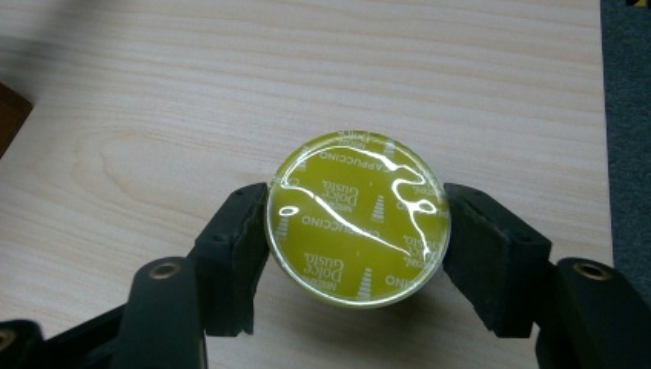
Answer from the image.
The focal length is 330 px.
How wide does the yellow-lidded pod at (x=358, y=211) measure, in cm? Around 4.5 centimetres.
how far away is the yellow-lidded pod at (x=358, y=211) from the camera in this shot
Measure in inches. Around 3.2 inches.
